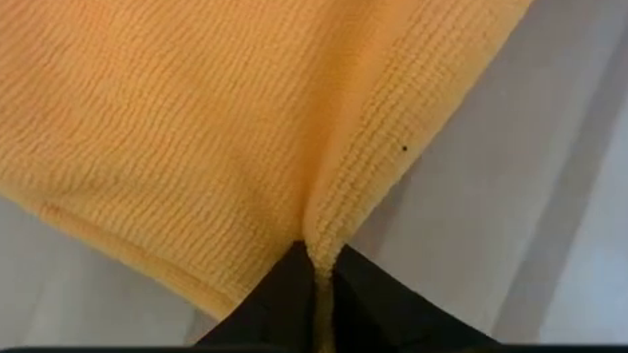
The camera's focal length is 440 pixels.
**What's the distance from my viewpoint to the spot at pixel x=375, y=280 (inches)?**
It's 3.2in away.

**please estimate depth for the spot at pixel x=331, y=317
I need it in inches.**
3.7in.

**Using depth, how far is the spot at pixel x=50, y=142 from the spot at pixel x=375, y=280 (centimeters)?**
It's about 8.9cm.

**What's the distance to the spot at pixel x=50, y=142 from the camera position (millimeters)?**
108mm or so.

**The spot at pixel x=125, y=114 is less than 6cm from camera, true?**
No.

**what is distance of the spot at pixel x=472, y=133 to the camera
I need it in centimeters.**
Around 13.6cm.

